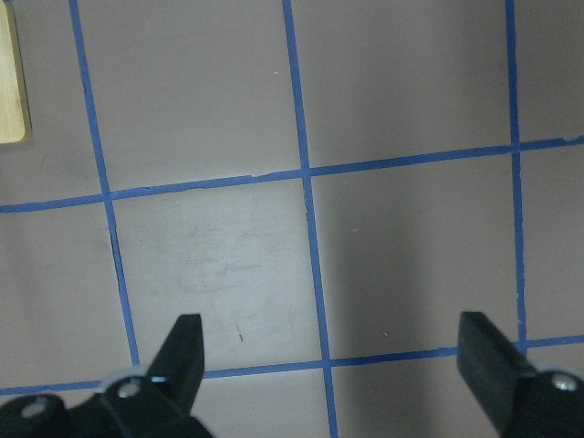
> The surface at (320, 202) is how far from the camera? [meters]
Its depth is about 0.497 metres.
> Camera distance of the surface at (288, 141)? [meters]
About 0.488 metres from the camera.
> Between the surface at (482, 229) and the surface at (288, 141), what's the distance? [meters]
That's roughly 0.247 metres.
